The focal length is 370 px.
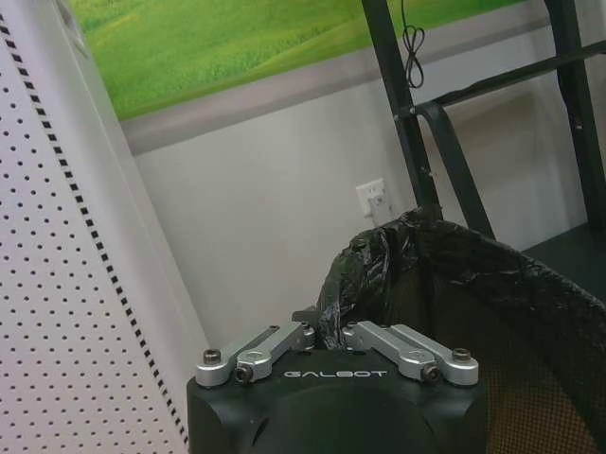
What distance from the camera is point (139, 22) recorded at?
0.86 m

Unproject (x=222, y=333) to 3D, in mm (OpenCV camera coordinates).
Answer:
(-218, 268, 1001)

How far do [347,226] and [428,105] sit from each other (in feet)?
1.25

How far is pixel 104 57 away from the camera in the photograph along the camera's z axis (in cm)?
85.6

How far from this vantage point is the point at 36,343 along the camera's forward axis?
41.0 centimetres

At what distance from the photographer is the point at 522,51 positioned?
107.7 cm

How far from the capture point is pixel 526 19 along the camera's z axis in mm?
1066

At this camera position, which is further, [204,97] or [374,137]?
[374,137]

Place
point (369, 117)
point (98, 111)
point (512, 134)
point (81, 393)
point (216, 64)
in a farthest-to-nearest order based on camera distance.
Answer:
point (512, 134) → point (369, 117) → point (216, 64) → point (98, 111) → point (81, 393)

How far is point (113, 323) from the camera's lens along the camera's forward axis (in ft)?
1.40

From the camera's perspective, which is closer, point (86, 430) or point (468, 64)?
point (86, 430)

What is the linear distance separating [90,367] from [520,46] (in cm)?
129.4

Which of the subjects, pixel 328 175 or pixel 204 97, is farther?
pixel 328 175

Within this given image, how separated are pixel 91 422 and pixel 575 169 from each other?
1.39m

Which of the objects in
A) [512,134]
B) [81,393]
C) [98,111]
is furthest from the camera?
[512,134]

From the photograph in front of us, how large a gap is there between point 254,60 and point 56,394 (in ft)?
2.66

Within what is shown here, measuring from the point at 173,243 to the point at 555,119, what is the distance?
3.848ft

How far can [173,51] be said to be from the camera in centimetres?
88.5

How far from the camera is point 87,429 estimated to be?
43.4 centimetres

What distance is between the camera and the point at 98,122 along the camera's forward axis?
49.3 cm

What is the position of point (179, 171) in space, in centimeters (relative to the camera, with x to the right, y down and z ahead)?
(-30.9, -15.4, 92.4)

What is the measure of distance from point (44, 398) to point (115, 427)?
85 mm

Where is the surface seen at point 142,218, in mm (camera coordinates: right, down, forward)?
(-249, -23, 573)
